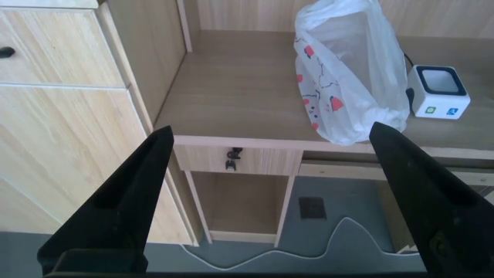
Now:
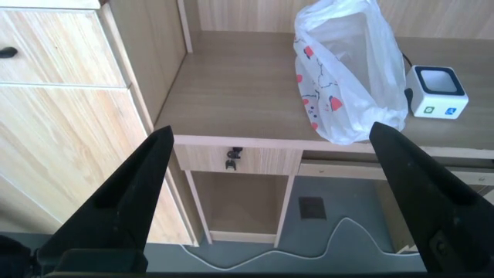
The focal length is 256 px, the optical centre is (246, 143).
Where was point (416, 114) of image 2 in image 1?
[417, 114]
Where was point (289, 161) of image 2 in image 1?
[289, 161]
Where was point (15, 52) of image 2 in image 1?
[13, 52]
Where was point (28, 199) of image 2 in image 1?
[28, 199]
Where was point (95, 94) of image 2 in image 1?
[94, 94]
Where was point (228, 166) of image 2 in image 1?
[227, 166]
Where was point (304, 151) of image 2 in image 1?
[304, 152]
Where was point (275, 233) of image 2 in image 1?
[275, 233]
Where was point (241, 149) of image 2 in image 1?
[241, 149]
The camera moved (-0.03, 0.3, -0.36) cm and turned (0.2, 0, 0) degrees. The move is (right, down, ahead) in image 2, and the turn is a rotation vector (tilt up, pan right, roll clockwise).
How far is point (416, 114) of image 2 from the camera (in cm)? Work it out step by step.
Same point in image 1: (417, 114)
Lens distortion: small
With the camera's turn undone = (417, 114) rotated by (-0.2, 0, 0) degrees = (417, 115)
Parallax in x = 417 - 416 = 1 px, too small to triangulate
Depth ~ 55.6 cm
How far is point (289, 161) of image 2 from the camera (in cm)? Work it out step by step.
Same point in image 1: (289, 161)
Lens distortion: small
With the camera's turn undone = (289, 161) rotated by (-0.2, 0, 0) degrees = (289, 162)
Parallax in y = 162 - 161 = 1 px, too small to triangulate
Depth ~ 57.8 cm
